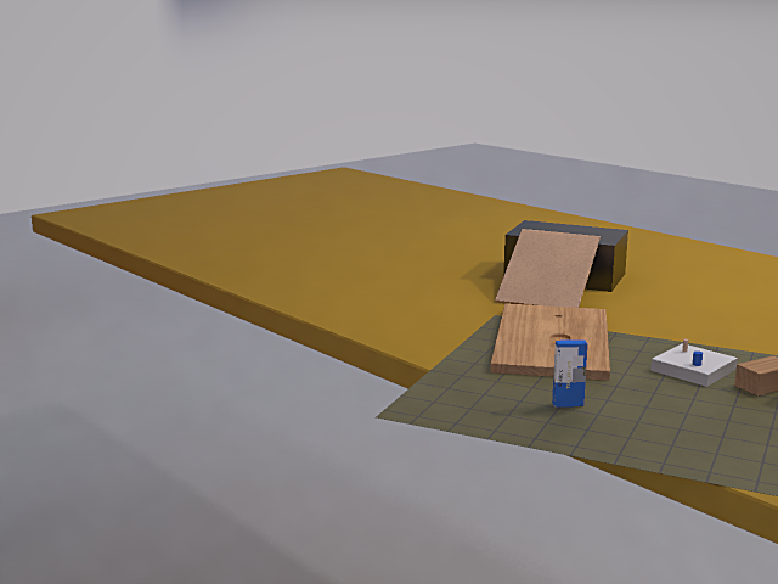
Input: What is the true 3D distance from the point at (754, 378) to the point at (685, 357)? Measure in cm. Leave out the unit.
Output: 8
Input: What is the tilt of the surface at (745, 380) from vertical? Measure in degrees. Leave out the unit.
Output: 0
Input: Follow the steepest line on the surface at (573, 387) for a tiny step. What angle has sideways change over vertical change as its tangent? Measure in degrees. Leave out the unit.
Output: 0
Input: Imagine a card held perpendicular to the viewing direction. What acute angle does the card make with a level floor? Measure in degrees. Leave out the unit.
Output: 73
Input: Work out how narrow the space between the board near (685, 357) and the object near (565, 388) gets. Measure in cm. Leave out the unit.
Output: 12
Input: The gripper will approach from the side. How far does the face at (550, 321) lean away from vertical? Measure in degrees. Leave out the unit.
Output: 89
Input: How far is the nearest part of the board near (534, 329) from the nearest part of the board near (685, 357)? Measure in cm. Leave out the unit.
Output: 4
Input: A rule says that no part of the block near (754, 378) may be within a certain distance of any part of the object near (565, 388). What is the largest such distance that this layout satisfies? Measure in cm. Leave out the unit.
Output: 16
